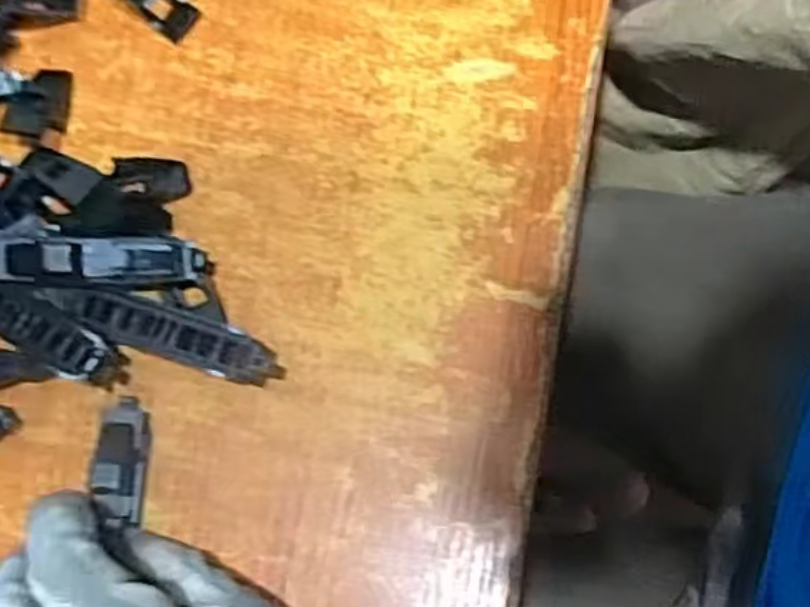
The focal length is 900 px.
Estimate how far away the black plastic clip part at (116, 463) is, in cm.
34.9
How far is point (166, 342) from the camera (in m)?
0.345
